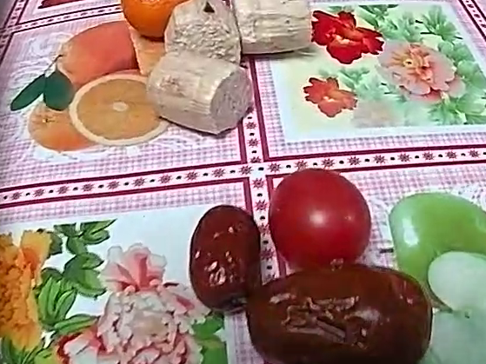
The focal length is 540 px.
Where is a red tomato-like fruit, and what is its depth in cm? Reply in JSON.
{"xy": [316, 218], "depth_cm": 14.9}
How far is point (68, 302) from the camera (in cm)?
15.5
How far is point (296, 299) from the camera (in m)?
0.13
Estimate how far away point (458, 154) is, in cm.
19.5
